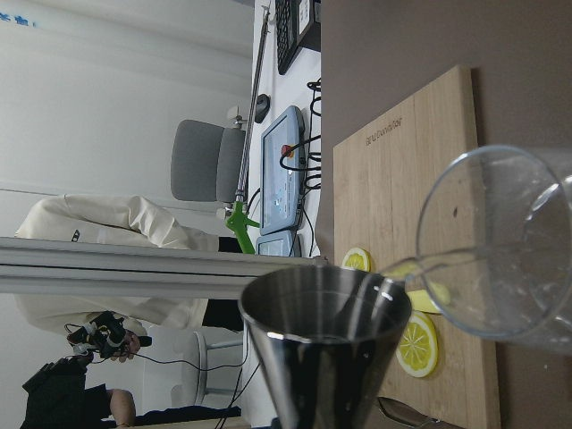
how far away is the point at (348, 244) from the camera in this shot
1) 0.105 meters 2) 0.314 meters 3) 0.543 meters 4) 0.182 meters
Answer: 3
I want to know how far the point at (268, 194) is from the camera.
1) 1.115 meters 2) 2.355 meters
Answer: 1
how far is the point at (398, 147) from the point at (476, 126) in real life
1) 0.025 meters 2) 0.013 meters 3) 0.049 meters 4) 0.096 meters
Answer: 4
